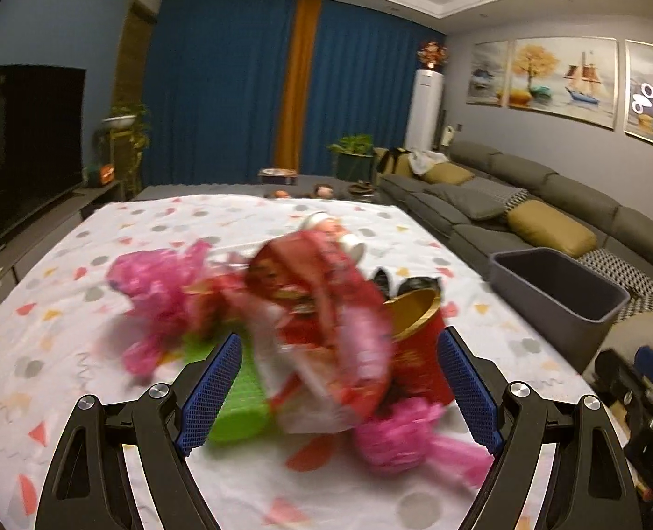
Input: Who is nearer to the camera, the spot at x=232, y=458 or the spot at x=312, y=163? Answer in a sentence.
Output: When the spot at x=232, y=458 and the spot at x=312, y=163 are compared by distance to the camera, the closer is the spot at x=232, y=458.
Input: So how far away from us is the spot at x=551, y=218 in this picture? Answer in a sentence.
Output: The scene depth at the spot at x=551, y=218 is 4.5 ft.
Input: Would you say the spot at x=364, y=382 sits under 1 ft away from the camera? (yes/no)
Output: Yes
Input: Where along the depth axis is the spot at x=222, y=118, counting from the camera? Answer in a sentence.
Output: Judging by eye, the spot at x=222, y=118 is 9.0 ft from the camera.
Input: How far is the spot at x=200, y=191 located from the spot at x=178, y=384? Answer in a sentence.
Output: Between the spot at x=200, y=191 and the spot at x=178, y=384, the distance is 10.4 ft.
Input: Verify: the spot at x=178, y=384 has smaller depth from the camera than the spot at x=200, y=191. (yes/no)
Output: Yes
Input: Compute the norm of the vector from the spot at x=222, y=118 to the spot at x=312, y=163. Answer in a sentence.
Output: From the spot at x=222, y=118 to the spot at x=312, y=163 it is 4.0 ft.
